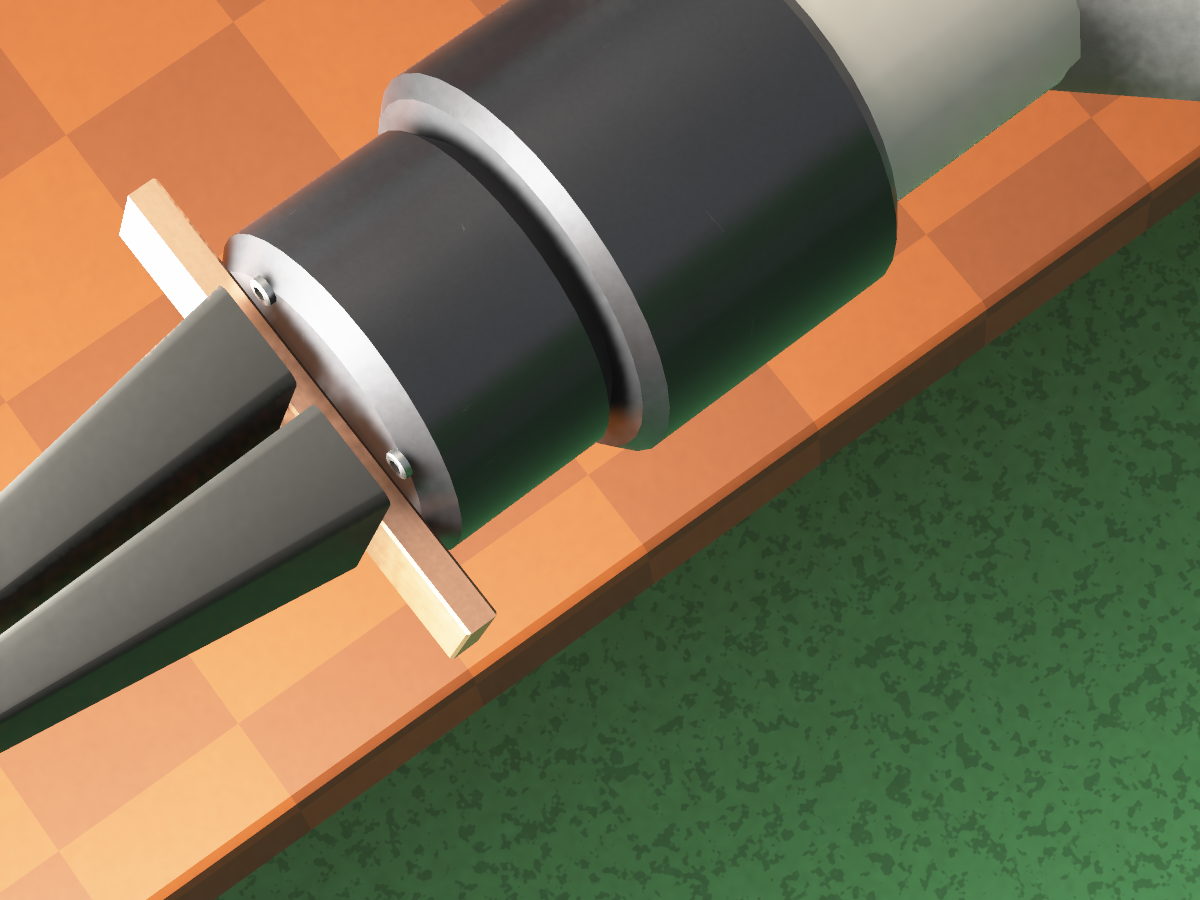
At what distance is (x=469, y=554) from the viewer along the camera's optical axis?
0.928 m

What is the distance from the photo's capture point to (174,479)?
0.556 meters

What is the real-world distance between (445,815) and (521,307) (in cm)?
104.2

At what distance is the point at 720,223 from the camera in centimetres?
56.6

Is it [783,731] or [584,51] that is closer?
[584,51]

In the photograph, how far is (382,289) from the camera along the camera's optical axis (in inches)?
21.83

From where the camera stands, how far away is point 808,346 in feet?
3.088

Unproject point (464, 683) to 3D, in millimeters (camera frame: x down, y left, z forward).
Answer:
(58, 34, 919)

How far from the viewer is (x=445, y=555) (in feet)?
1.860

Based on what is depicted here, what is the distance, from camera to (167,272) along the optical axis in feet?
1.899

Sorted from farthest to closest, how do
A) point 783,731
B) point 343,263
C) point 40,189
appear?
point 783,731
point 40,189
point 343,263

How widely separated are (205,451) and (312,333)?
0.079 feet

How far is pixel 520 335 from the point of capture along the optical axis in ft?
1.836

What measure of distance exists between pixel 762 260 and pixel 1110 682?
3.405ft

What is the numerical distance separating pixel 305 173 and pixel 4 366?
0.307 ft

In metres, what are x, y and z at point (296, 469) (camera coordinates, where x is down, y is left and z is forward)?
(0.003, 0.046, 0.554)

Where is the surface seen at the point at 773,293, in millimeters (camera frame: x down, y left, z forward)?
(-25, -27, 577)

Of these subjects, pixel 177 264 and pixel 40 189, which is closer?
pixel 177 264

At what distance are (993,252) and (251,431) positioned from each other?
0.414 m

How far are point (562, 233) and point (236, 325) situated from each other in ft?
0.169

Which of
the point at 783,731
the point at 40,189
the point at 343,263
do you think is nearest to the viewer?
the point at 343,263

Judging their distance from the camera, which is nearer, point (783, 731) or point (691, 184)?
point (691, 184)

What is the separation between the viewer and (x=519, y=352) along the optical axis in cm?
56.0
